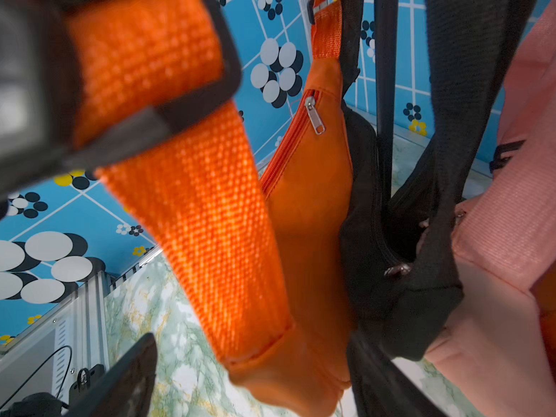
Can you tell how far the pink bag at (512, 235) is from the camera in centimetres? No need to be exact. Don't use digits. twelve centimetres
What lateral offset separates the pink bag at (512, 235) from the gripper's fingertips in centimetres? No need to be exact. Don't use digits. right fourteen centimetres
